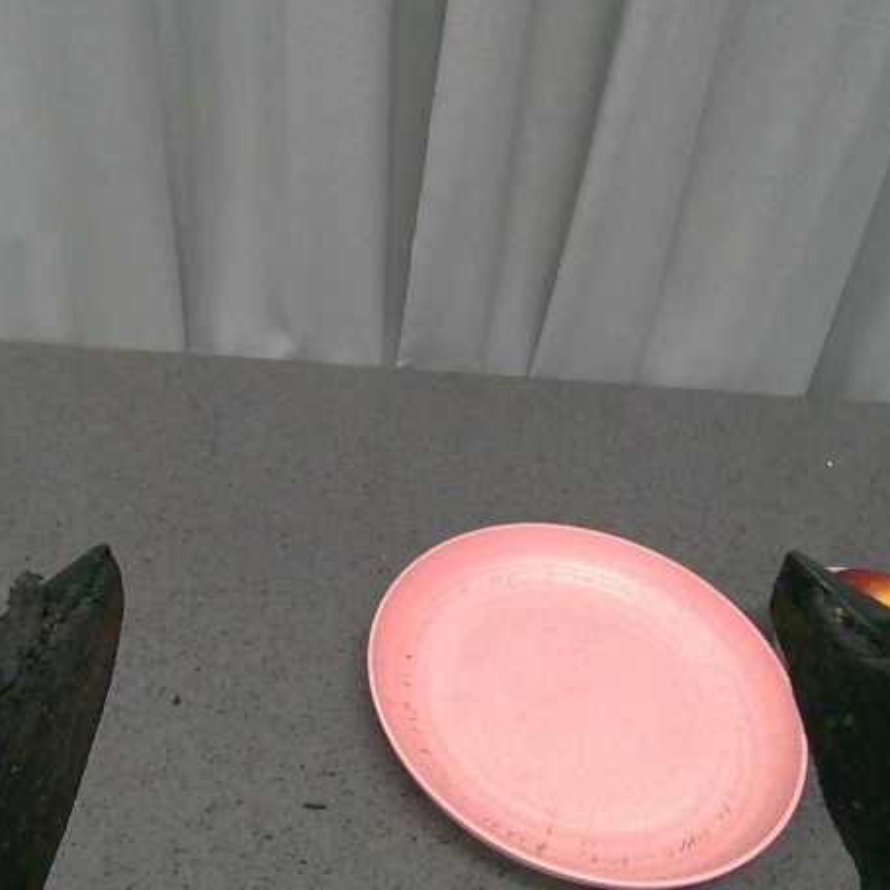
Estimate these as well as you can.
Measured against the claw, the plate @ (576,695) lies right.
In the wrist view, the vertical jog that puts the tool tip in line with the plate @ (576,695) is 27.1 cm down.
The z-distance from the camera to the plate @ (576,695) is 42.6 cm.
